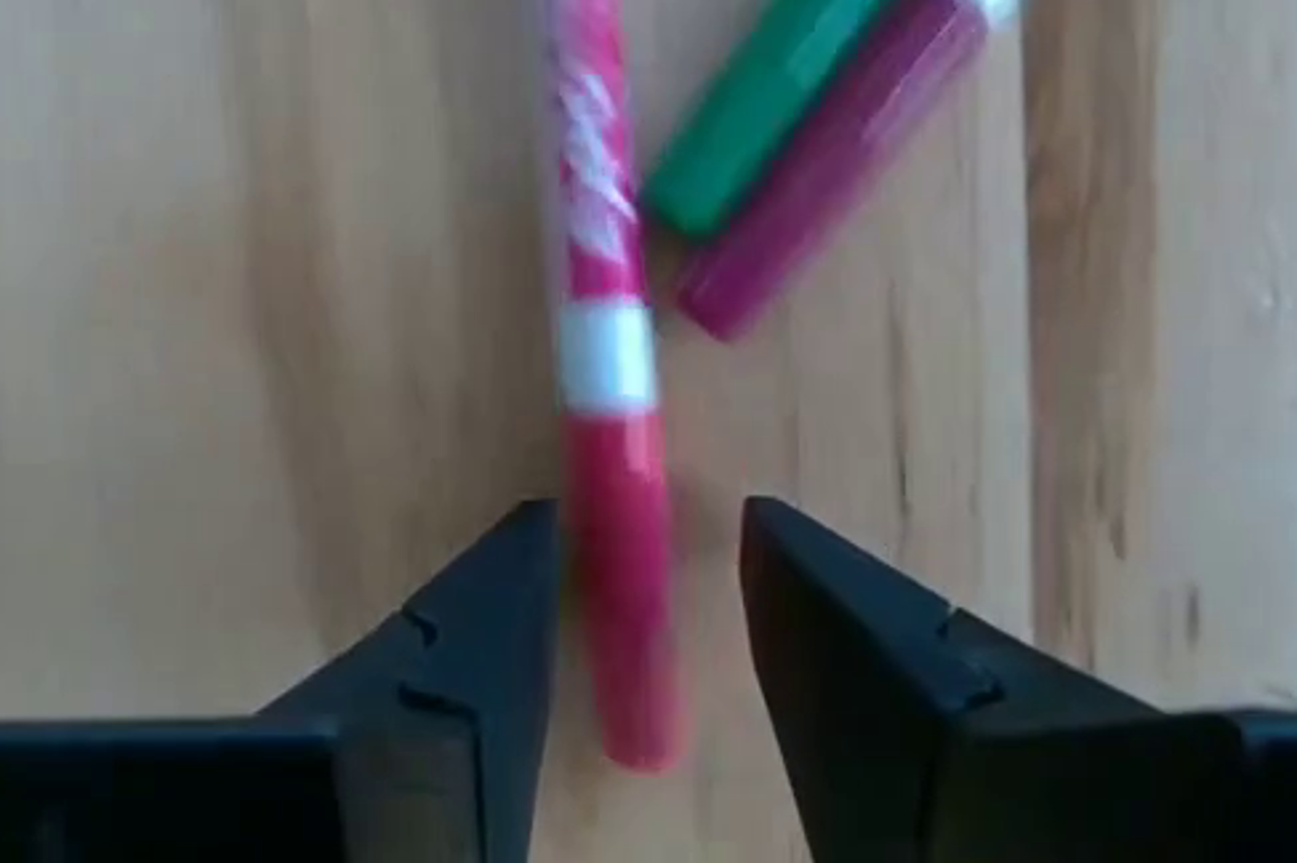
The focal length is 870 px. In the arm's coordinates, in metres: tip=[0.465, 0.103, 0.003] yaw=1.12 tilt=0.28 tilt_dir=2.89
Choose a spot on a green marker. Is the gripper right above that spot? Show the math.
Green marker: pixel (709, 139)
Spot straight below the gripper: (659, 530)
Offset right in the picture ≈ 0.005 m
Offset up in the picture ≈ 0.048 m
Picture right, in the arm's axes = (cos(yaw), sin(yaw)) = (cos(1.12), sin(1.12)) = (0.436, 0.900)
Picture up, in the arm's axes = (-sin(yaw), cos(yaw)) = (-0.900, 0.436)
Move = offset right × picture right + offset up × picture up = 0.005 × (0.436, 0.900) + 0.048 × (-0.900, 0.436) = (-0.041, 0.025) m
Goal = tip + move = (0.465, 0.103) + (-0.041, 0.025) = (0.424, 0.128) m
Distance to move = √((-0.041)² + 0.025²) = 0.048 m
Lined up (within 0.02 m)? 0.048 ≥ 0.02, so no
